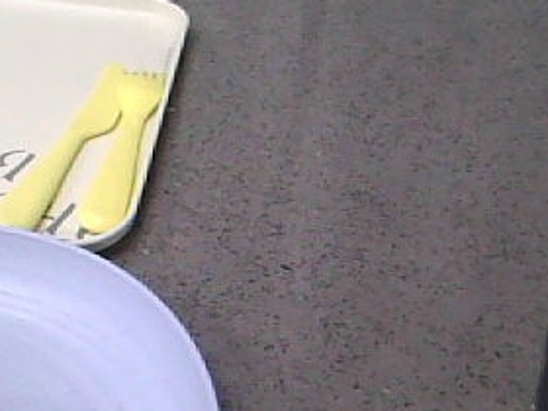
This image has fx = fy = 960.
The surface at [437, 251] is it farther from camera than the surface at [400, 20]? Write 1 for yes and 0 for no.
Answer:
0
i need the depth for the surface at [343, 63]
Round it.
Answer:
The camera is 24 inches from the surface at [343, 63].
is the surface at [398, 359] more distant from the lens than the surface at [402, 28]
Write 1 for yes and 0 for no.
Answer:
0
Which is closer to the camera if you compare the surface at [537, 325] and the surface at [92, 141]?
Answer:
The nearer one is the surface at [537, 325].
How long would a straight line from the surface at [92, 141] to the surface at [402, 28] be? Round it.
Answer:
Estimated: 10 inches.
